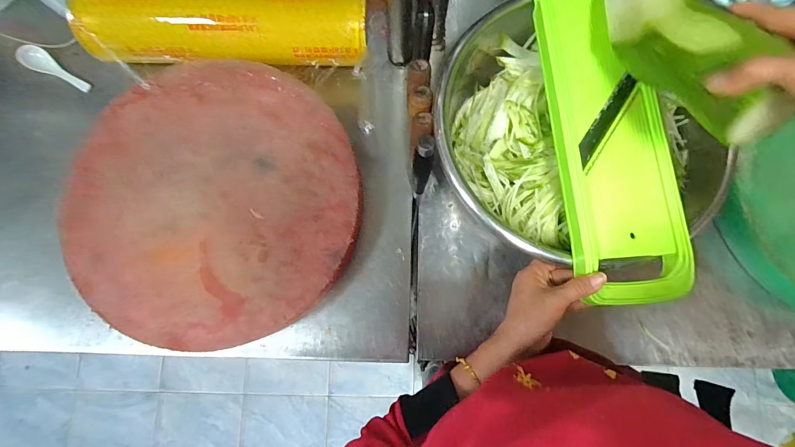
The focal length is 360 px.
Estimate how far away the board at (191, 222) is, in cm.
51.4
